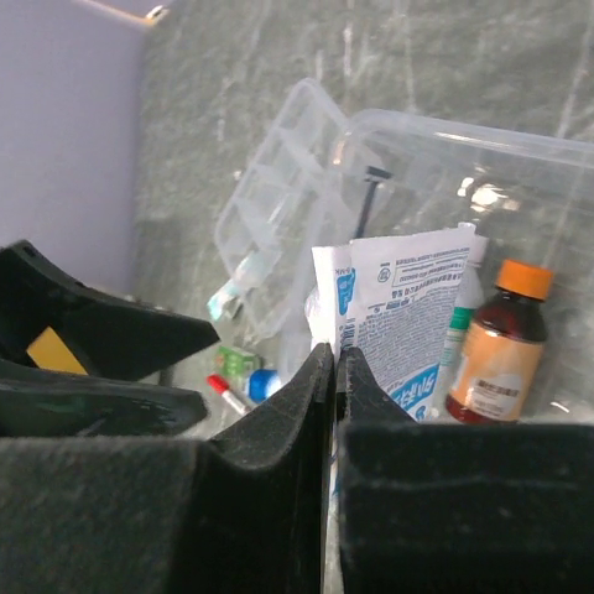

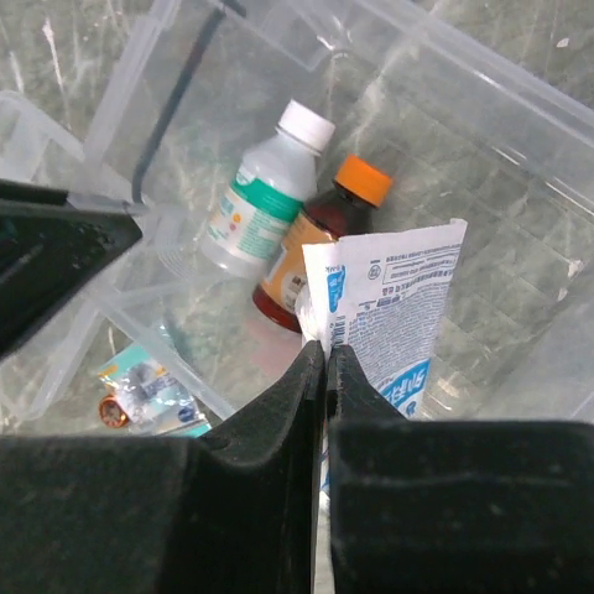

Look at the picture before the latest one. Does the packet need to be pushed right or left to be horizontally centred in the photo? Left
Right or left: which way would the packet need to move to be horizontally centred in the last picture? Right
